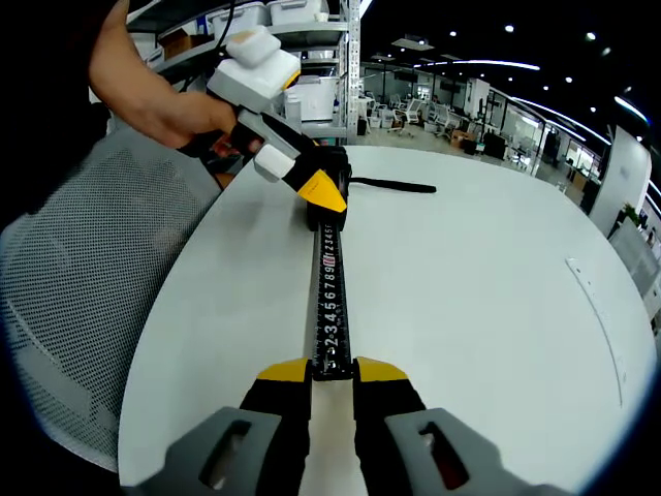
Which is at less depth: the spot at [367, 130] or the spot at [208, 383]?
The spot at [208, 383].
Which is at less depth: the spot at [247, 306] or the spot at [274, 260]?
The spot at [247, 306].
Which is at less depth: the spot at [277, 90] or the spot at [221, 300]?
The spot at [277, 90].
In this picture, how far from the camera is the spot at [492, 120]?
136.2 inches.
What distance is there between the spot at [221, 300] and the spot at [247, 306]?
1.1 inches.
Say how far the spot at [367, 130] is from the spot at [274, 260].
168.6 inches.
